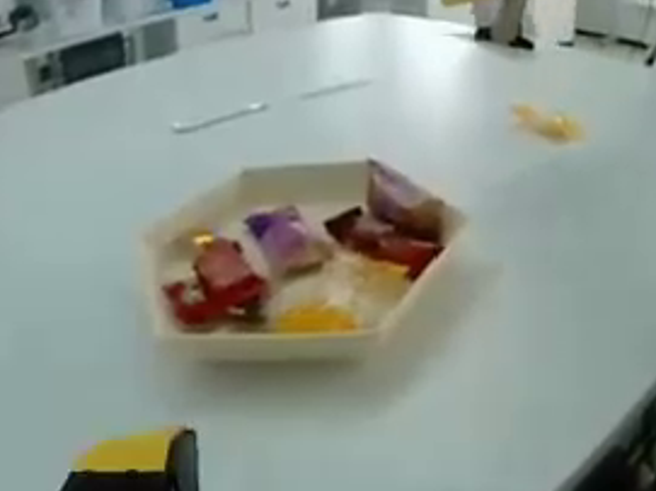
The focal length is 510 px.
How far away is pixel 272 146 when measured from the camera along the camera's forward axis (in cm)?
53.7

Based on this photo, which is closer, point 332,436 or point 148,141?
point 332,436

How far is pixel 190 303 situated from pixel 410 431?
14.6 cm

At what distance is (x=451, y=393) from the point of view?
237 millimetres

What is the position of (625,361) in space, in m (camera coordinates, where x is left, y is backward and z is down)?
(-0.151, -0.229, 0.064)

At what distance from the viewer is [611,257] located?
1.001 ft

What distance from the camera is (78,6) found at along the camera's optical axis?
202.0 centimetres

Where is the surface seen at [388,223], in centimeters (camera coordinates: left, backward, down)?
(-4.0, -33.7, -1.4)

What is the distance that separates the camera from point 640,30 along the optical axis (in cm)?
400.3

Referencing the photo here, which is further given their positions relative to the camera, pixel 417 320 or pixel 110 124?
pixel 110 124

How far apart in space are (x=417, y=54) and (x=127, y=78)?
59.7 centimetres

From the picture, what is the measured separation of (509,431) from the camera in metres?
0.211

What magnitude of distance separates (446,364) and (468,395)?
0.079ft

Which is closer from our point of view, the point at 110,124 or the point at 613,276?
the point at 613,276

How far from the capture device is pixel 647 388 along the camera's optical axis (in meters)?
0.211

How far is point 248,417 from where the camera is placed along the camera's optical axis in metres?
0.244

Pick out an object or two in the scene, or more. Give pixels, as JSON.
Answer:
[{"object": "shallow beige hexagonal tray", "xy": [257, 330]}]

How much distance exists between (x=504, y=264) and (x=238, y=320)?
0.562ft
